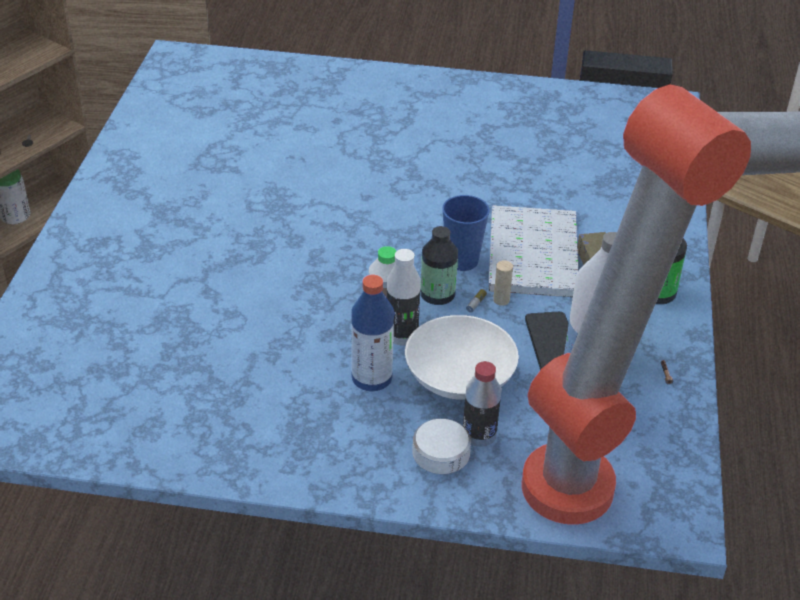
Prompt: In three-dimensional space, how far apart are the phone at (547, 335) and the bottle at (439, 268)? I need it in feet. Just the number.
Response: 0.7

Prompt: Let me know the depth of the cup at (466, 227). I need it in feet. Just the number.
Response: 6.8

Prompt: Does the gap between the lens and the bottle at (439, 268) exceed 20 ft? True or false?
Response: False.

Prompt: Which is nearer in depth, the phone at (547, 335) or the spot at pixel (378, 94)?
Response: phone at (547, 335)

Prompt: Give the depth of the spot at pixel (427, 346) relative to the camera. I need it in feet. Just the number.
Response: 6.5

